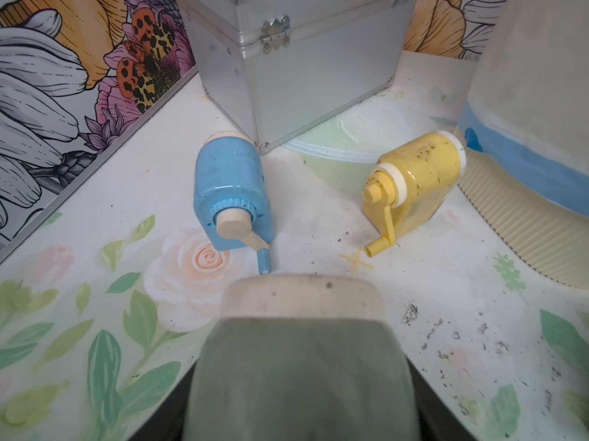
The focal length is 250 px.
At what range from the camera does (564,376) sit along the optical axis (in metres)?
0.18

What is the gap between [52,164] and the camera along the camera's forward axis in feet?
1.11

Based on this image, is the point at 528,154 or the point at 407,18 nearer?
the point at 528,154

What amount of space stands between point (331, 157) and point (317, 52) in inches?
4.31

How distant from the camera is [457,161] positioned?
0.19m

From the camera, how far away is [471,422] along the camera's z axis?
0.567 feet

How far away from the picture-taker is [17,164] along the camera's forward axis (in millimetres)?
305

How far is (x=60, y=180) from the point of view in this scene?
353mm

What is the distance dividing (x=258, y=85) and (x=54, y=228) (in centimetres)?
25.4

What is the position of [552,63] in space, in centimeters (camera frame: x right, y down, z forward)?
(16.8, -9.6, 15.2)

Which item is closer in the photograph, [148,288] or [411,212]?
[411,212]

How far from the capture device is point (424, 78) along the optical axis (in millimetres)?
406

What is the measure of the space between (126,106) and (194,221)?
11.15 inches

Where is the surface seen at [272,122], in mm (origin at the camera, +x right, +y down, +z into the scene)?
(-25, -109, 291)

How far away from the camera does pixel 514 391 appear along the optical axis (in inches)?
7.12

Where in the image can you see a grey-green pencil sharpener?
[302, 344]

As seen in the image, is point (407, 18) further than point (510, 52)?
Yes

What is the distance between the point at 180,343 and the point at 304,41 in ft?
0.93
